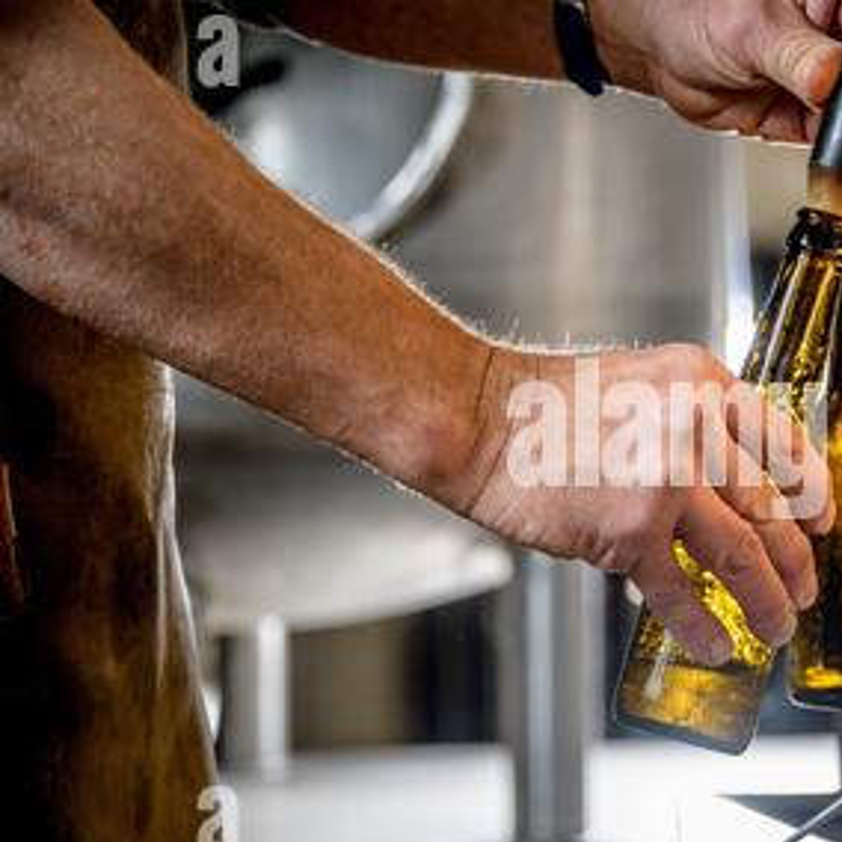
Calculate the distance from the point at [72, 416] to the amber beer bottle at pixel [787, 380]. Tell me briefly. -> 31.7 centimeters
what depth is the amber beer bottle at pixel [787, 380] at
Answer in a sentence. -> I'd estimate 128.2 centimeters.
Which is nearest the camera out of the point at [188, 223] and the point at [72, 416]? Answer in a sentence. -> It's the point at [188, 223].
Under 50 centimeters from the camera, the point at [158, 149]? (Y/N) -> N
